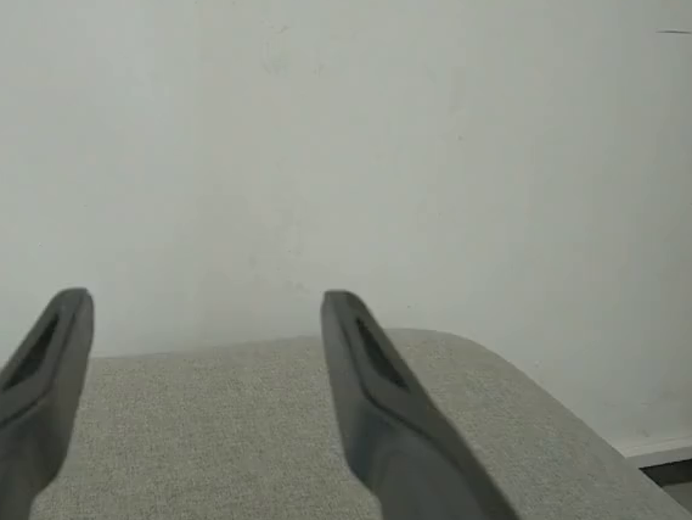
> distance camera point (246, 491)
about 316 mm
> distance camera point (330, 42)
about 503 mm
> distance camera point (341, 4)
about 492 mm
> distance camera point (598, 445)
about 414 mm
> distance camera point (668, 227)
about 715 mm
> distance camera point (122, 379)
about 404 mm
